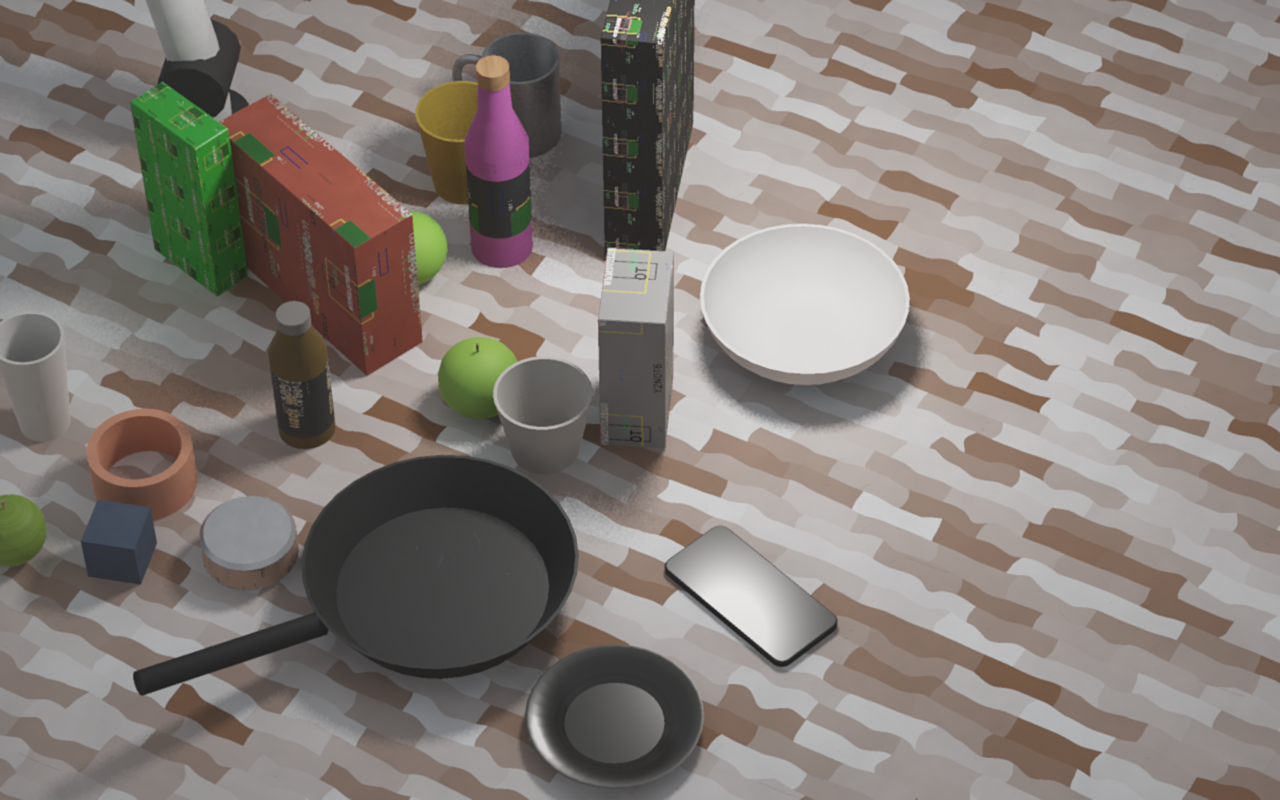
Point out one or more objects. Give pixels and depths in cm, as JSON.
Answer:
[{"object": "box", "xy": [190, 188], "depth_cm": 292.3}, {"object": "plate", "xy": [614, 716], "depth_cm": 267.1}]

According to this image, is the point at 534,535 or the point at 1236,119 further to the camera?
the point at 1236,119

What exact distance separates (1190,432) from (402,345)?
2.401 ft

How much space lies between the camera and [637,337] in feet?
9.102

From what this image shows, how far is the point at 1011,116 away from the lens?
3179 mm

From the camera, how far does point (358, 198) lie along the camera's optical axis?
286.0cm

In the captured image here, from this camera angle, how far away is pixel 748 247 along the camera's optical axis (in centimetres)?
299.0

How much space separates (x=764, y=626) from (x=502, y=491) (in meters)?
0.269

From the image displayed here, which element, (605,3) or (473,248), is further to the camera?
(605,3)

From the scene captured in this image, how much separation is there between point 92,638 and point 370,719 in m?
0.261

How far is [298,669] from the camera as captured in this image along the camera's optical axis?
8.896 ft

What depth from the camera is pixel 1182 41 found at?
3.254 metres

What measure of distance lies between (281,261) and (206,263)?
3.05 inches

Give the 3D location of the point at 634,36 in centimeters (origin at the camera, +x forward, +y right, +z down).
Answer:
(283.3, -0.5, -32.6)

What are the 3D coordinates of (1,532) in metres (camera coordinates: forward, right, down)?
(2.748, -0.555, 0.115)

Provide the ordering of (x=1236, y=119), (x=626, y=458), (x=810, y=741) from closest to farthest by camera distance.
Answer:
(x=810, y=741) < (x=626, y=458) < (x=1236, y=119)

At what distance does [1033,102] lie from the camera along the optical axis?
319.2 centimetres

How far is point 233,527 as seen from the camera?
277.3cm
